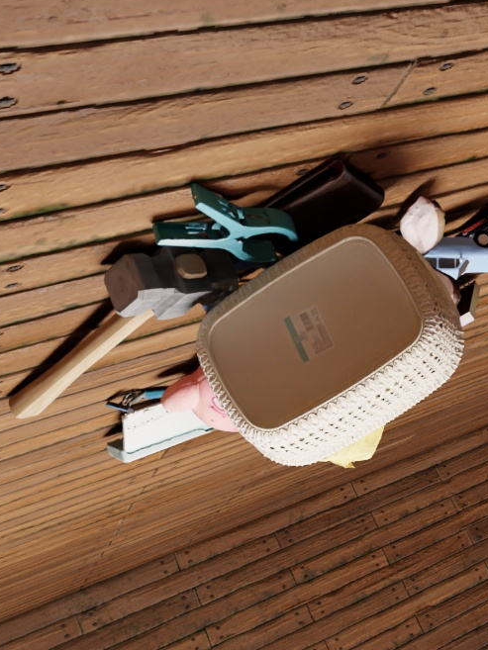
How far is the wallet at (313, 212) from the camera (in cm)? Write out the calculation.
Edge pixels: (271, 241), (382, 189)
True size ≈ 11.4 cm
Size in pixels = √((382 − 271)² + (241 − 189)²) = 123 px
Focal length ≈ 910 px
Depth = focal length × true size / size in pixels = 910 × 11.4 / 123 = 84.3 cm
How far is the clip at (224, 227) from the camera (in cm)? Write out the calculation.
Edge pixels: (153, 225), (275, 248)
True size ≈ 10.5 cm
Size in pixels = √((275 − 153)² + (248 − 225)²) = 124 px
Depth = focal length × true size / size in pixels = 910 × 10.5 / 124 = 77.1 cm
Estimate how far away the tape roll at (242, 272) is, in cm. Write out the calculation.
Edge pixels: (202, 309), (278, 254)
True size ≈ 9.4 cm
Size in pixels = √((278 − 202)² + (309 − 254)²) = 94 px
Depth = focal length × true size / size in pixels = 910 × 9.4 / 94 = 91.0 cm
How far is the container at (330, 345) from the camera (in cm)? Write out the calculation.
Edge pixels: (220, 406), (440, 274)
True size ≈ 23.9 cm
Size in pixels = √((440 − 220)² + (406 − 274)²) = 257 px
Depth = focal length × true size / size in pixels = 910 × 23.9 / 257 = 84.6 cm
